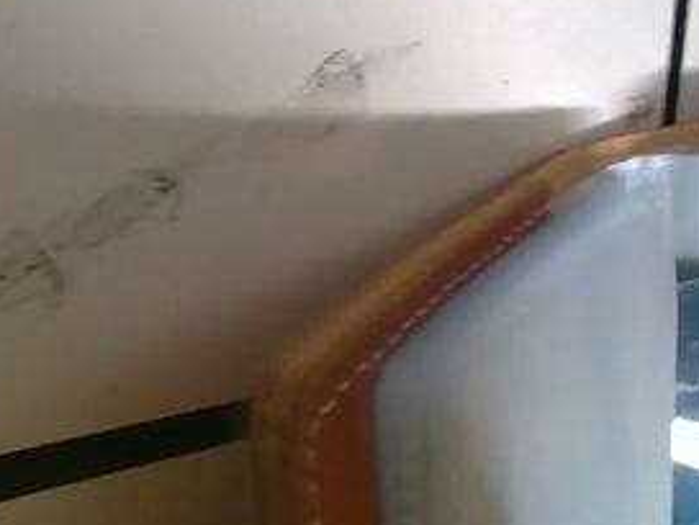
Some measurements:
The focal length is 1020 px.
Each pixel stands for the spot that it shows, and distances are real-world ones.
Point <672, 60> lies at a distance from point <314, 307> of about 6.8 centimeters.
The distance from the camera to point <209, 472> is 9.6 centimeters.
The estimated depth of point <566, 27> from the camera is 12.0 centimeters.
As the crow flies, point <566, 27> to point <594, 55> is 0.7 centimeters.
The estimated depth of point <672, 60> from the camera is 13.7 centimeters.
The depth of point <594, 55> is 12.5 centimeters.
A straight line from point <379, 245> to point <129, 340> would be 3.0 centimeters long.
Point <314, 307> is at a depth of 10.1 centimeters.
